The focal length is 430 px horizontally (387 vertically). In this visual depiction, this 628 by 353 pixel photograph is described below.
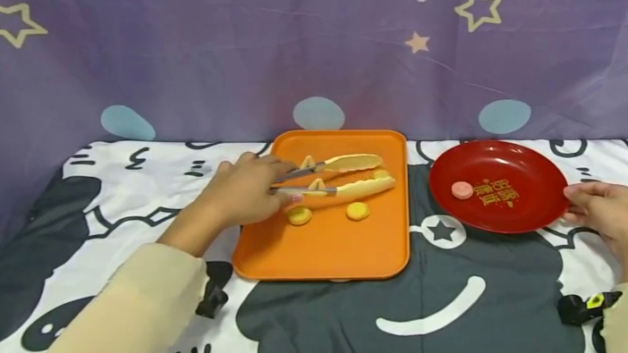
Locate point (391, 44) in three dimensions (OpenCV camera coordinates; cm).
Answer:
(10.8, -21.0, 58.9)

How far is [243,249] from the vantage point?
58.4cm

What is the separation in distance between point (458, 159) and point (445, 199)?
0.071m

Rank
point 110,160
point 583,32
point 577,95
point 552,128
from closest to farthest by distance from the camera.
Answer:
point 583,32 → point 577,95 → point 552,128 → point 110,160

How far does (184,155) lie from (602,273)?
642 mm

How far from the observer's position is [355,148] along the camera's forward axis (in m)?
0.700

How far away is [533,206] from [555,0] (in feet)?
1.016

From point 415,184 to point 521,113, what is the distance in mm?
223

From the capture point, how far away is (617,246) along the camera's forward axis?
447 millimetres

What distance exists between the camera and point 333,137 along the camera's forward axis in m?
0.715

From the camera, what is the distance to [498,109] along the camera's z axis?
63.6 centimetres

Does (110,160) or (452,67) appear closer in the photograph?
(452,67)

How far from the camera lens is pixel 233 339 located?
499 millimetres

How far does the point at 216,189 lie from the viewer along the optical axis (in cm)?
51.7

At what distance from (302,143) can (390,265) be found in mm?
282

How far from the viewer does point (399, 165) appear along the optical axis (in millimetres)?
656

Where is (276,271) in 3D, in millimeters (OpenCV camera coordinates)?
(-43, 127, 551)

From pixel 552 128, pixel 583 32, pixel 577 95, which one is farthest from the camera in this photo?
pixel 552 128

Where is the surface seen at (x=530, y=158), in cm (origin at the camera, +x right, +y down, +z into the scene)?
(31.7, -2.8, 58.5)

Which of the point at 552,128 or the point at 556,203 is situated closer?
the point at 556,203

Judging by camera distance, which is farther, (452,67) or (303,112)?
(303,112)

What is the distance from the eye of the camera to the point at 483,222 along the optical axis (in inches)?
22.24

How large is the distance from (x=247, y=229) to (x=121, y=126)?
1.067 ft
